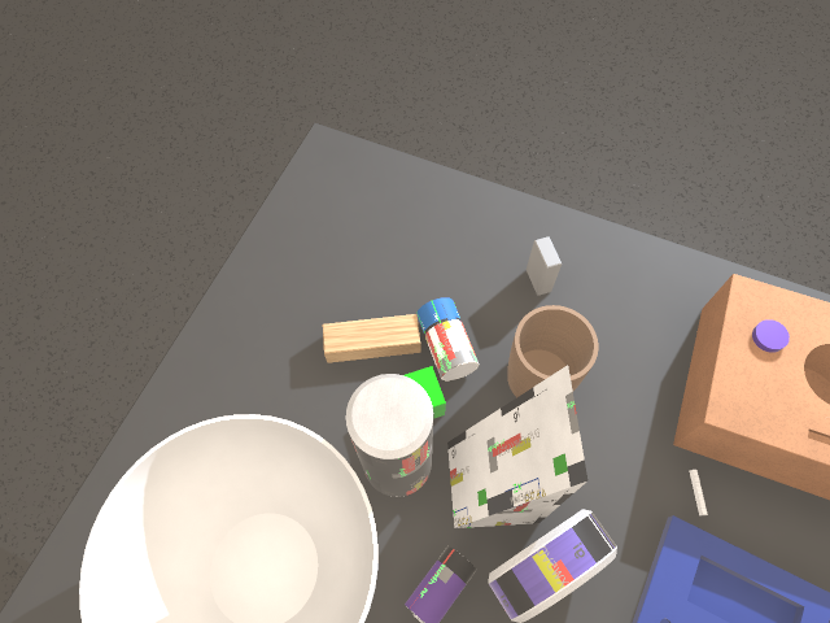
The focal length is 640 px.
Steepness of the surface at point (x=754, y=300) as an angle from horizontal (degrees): 0
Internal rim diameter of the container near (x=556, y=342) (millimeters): 54
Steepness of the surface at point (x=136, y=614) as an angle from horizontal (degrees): 63
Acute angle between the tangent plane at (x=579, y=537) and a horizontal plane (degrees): 23
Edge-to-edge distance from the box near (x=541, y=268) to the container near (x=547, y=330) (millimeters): 46
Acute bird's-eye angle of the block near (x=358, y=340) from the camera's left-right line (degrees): 7
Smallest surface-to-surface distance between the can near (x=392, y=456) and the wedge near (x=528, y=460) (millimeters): 14
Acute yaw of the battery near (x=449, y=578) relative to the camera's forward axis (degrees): 41
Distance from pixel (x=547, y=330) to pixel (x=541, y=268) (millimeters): 56
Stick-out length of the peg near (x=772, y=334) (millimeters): 6
